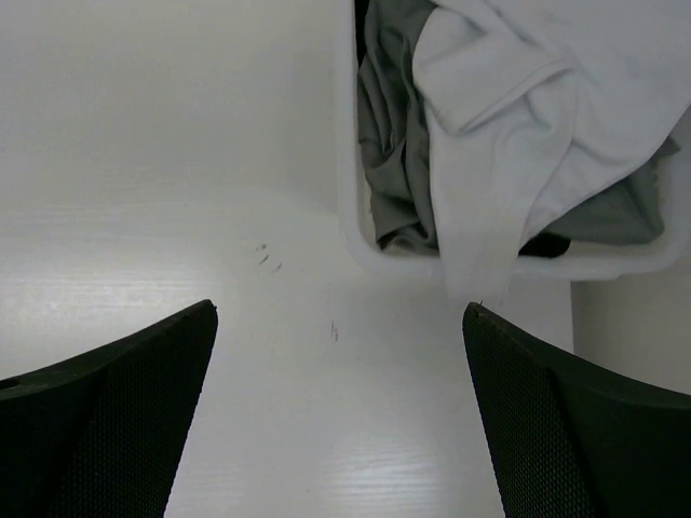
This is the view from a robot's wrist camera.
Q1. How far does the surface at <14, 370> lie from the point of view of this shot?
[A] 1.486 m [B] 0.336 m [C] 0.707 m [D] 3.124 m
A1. B

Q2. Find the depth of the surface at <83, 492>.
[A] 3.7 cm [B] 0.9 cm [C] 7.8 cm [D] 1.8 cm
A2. C

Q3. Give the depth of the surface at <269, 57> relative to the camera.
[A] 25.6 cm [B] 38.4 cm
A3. B

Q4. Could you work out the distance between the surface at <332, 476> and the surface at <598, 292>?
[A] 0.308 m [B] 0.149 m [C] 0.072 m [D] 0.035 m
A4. A

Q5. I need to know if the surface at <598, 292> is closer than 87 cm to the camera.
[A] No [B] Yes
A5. B

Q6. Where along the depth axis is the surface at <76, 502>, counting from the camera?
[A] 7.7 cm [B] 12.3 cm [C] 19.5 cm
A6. A

